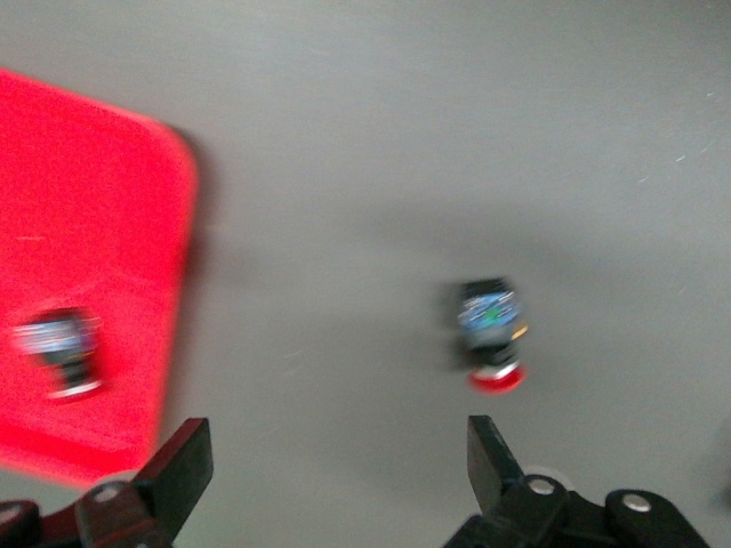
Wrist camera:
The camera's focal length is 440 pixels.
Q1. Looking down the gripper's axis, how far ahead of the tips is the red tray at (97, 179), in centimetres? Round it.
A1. 17 centimetres

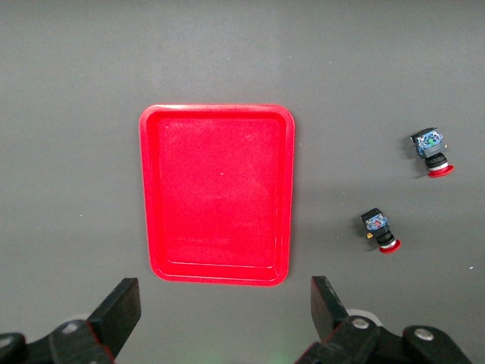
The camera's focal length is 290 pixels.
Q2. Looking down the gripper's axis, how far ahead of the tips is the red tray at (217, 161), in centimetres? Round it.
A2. 38 centimetres

